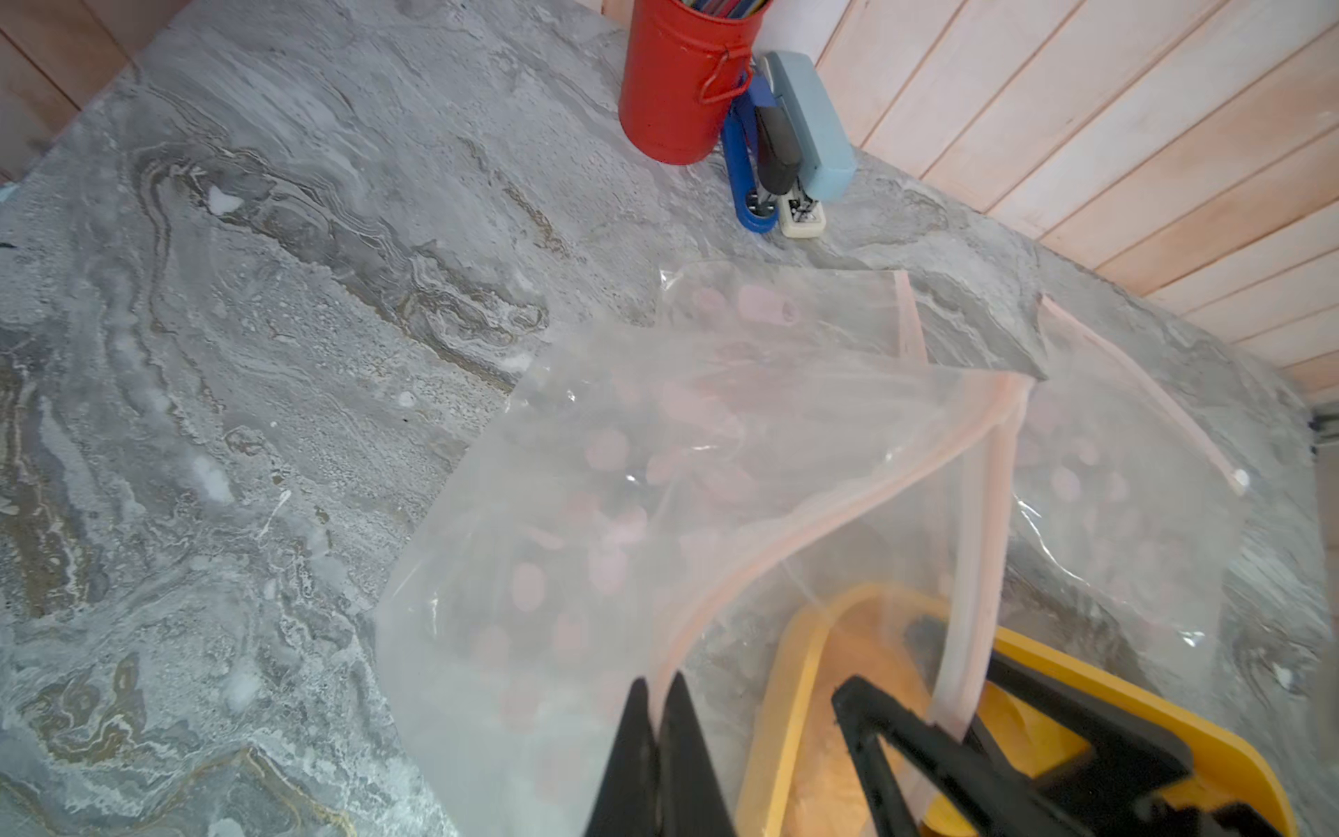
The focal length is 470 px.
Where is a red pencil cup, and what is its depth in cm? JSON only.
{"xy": [690, 50], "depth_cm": 31.0}
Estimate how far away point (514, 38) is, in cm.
39.5
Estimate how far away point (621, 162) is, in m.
0.386
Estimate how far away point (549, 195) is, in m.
0.365
